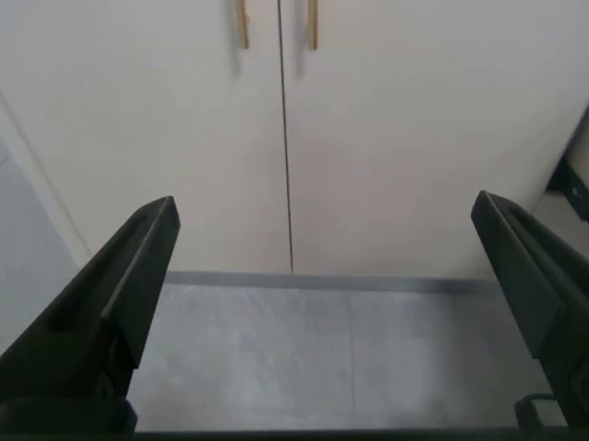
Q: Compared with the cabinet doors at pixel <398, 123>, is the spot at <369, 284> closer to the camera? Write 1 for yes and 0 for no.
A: 0
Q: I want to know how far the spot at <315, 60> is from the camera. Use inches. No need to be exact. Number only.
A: 20
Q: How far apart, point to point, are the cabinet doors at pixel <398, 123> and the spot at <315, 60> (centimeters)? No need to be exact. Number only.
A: 15
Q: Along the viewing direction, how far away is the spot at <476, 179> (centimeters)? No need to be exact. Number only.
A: 63
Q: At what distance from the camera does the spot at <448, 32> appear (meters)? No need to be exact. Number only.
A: 0.48
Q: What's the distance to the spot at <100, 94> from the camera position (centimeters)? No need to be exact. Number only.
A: 56
